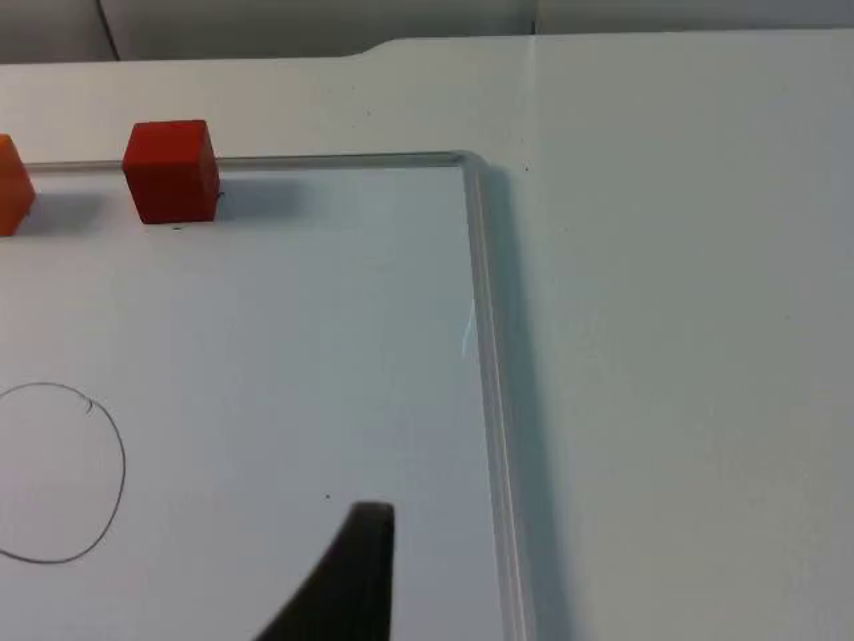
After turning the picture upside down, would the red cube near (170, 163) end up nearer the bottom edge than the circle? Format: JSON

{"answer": "yes"}

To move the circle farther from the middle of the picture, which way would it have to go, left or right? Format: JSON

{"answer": "left"}

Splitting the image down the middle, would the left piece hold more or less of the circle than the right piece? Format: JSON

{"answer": "more"}

